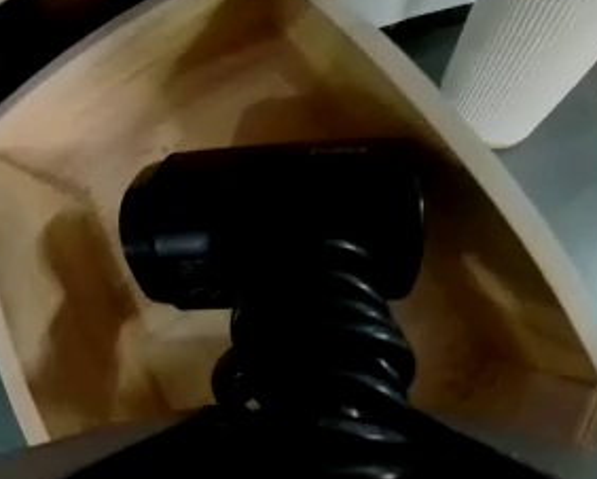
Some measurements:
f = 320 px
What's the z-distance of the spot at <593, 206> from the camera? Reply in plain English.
In camera coordinates, the spot at <593, 206> has a depth of 69.6 centimetres.
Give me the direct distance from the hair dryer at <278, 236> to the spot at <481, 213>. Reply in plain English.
The straight-line distance between the hair dryer at <278, 236> and the spot at <481, 213> is 8.4 centimetres.
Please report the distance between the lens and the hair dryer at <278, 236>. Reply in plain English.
The hair dryer at <278, 236> appears at a camera distance of 12.0 centimetres.
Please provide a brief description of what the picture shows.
The picture shows a black device resembling a hair dryer, with a coiled cord, over an open wooden container on a grey surface.
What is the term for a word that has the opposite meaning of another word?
Such a word is called an antonym.
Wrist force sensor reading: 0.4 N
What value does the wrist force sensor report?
It reports 0.4 N.
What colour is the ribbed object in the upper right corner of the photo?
The ribbed object is white.
